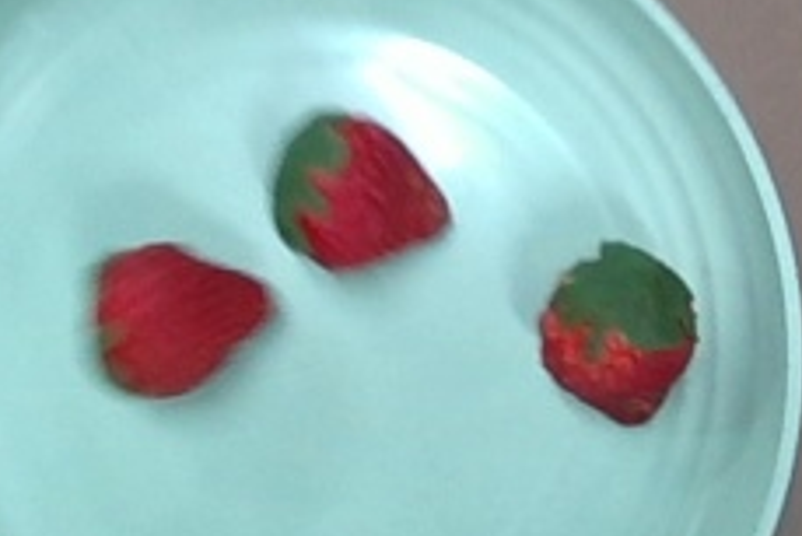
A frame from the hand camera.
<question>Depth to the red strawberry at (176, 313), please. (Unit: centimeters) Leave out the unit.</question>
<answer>26.6</answer>
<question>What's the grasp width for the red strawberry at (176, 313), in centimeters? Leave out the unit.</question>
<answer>2.9</answer>
